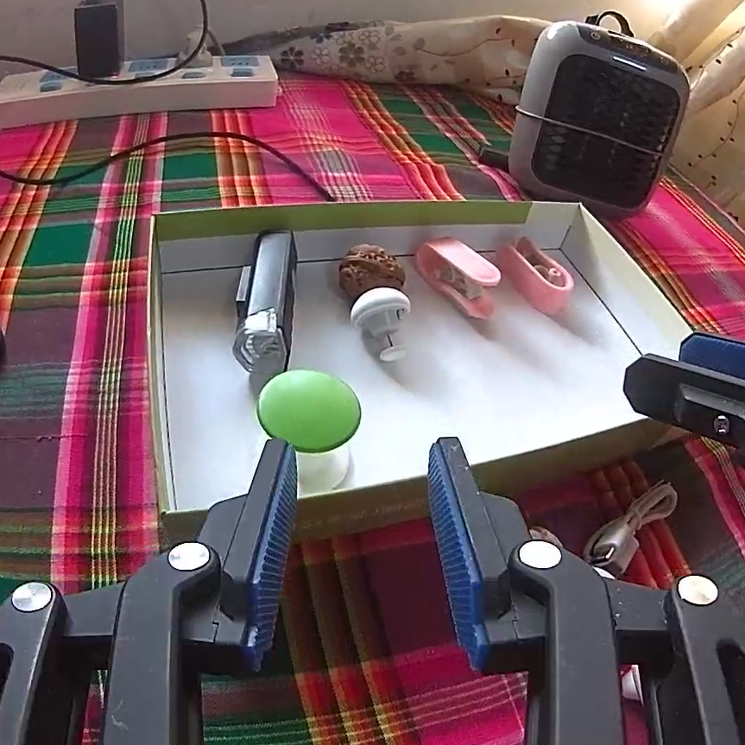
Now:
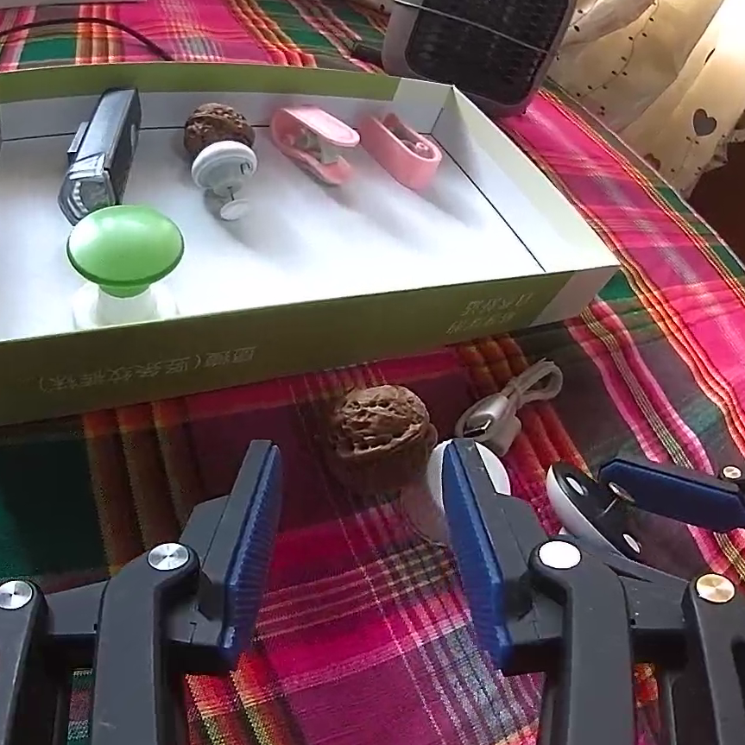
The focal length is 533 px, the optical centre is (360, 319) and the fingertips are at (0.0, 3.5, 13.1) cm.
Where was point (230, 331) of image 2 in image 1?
[406, 492]
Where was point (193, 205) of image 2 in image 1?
[354, 347]
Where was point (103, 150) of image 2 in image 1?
[272, 305]
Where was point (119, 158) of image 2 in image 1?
[286, 310]
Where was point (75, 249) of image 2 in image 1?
[264, 416]
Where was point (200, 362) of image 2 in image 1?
[377, 511]
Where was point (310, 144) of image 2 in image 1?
[454, 278]
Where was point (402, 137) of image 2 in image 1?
[536, 263]
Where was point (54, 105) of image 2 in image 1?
[212, 243]
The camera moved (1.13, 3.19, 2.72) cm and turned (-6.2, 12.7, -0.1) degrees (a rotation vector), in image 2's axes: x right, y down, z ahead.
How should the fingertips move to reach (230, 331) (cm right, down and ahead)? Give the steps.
In image 1: (406, 492)
Lens distortion: small
Without the rotation = (406, 492) rotated by (6.2, -12.7, 0.1) degrees = (287, 431)
Parallax in y = 431 - 331 = 100 px
Pixels from centre = 431 - 319 = 112 px
Depth = (focal length × move down - pixels from centre × move ahead) / parallax = (533 × 3.19 - 112 × 2.72) / 100 = (1700.27 - 304.64) / 100 = 1395.63 / 100 = 14.0 cm
Right of the camera = (x - centre x) × depth / focal length = (230 - 360) × 14.0 / 533 = -3.4 cm
Down from the camera = (y - centre y) × depth / focal length = (331 - 319) × 14.0 / 533 = 0.3 cm
From the fingertips = (right, down, depth) - fingertips = (-3.4, 0.3, 14.0) - (0.0, 3.5, 13.1) = (-3.4, -3.2, 0.9) cm
If I closed now, would that point be between the fingertips? no
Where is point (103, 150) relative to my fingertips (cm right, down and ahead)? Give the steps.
In image 1: (272, 305)
Lens distortion: too large to triangulate
Depth ≈ 16.2 cm
Right of the camera ≈ -8.9 cm
Down from the camera ≈ -5.8 cm
From the fingertips = (right, down, depth) - fingertips = (-8.9, -5.8, 16.2) - (0.0, 3.5, 13.1) = (-8.9, -9.3, 3.1) cm
If I closed now, would that point be between the fingertips? no
